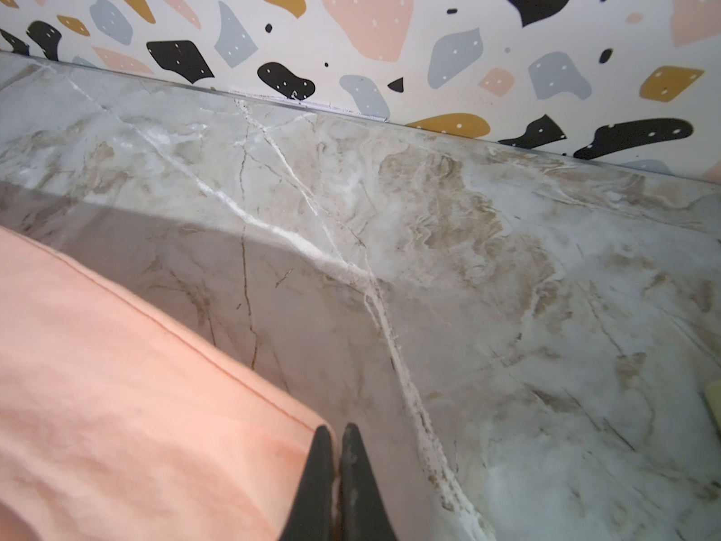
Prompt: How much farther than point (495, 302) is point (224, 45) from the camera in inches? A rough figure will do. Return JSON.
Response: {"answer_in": 2}

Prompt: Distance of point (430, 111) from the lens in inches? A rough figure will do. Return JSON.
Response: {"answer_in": 9}

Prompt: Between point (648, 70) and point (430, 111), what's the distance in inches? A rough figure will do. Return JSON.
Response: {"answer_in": 5}

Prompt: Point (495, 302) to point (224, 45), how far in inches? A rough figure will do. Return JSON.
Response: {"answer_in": 10}

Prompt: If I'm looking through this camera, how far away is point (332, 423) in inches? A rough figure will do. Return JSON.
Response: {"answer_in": 6}

